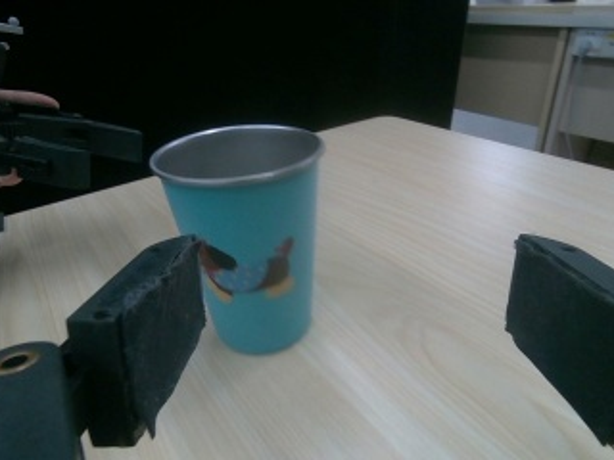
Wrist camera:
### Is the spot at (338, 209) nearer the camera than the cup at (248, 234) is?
no

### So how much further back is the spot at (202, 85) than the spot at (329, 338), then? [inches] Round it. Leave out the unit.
29

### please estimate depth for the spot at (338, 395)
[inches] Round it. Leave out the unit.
8

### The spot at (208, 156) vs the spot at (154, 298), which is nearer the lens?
spot at (154, 298)

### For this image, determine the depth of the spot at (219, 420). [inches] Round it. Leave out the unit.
8

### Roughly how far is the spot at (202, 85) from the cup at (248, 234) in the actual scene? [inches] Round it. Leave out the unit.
36

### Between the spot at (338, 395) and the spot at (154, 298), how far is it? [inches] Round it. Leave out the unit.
7

